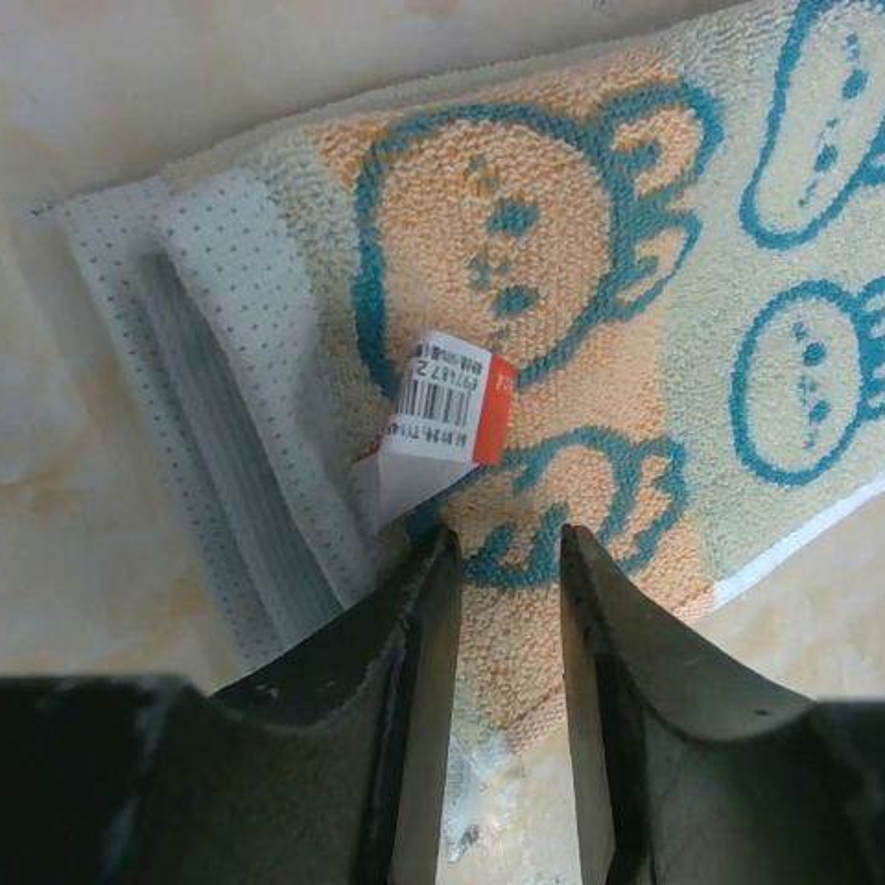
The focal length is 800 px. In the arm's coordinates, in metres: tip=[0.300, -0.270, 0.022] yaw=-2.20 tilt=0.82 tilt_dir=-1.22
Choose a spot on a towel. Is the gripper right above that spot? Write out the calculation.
Towel: at (729, 212)
Where the gripper would land: (504, 545)
Error right in the image ≈ 0.047 m
Error up in the image ≈ 0.061 m
Image right, in the arm's axes = (cos(yaw), sin(yaw)) = (cos(-2.20), sin(-2.20)) = (-0.589, -0.808)
Image up, in the arm's axes = (-sin(yaw), cos(yaw)) = (0.808, -0.589)
Move = error right · image right + error up · image up = 0.047 · (-0.589, -0.808) + 0.061 · (0.808, -0.589) = (0.022, -0.074) m
Goal = tip + move = (0.300, -0.270) + (0.022, -0.074) = (0.322, -0.344) m
Distance to move = √(0.022² + (-0.074)²) = 0.077 m
Lined up (within 0.02 m)? 0.077 ≥ 0.02, so no
